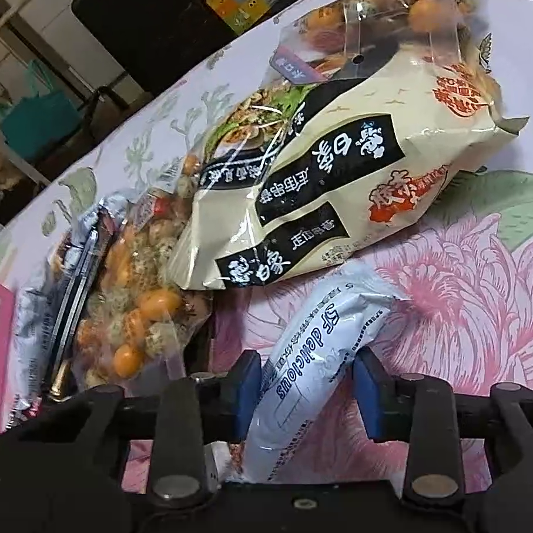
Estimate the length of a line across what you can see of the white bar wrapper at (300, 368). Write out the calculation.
Actual size: about 2.3 cm
Edges: (272, 348), (333, 392)
Apparent size = sqrt((333 - 272)^2 + (392 - 348)^2) = 75 px
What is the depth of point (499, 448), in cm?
7.1
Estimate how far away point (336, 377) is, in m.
0.124
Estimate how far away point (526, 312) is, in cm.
12.9
